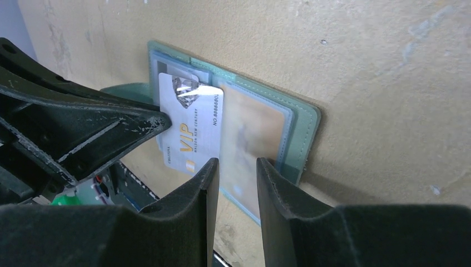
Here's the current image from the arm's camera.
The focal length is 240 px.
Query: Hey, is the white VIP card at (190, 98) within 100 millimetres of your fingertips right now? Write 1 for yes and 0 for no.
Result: 1
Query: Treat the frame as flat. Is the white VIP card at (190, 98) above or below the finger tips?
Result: above
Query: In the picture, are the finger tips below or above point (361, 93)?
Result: below
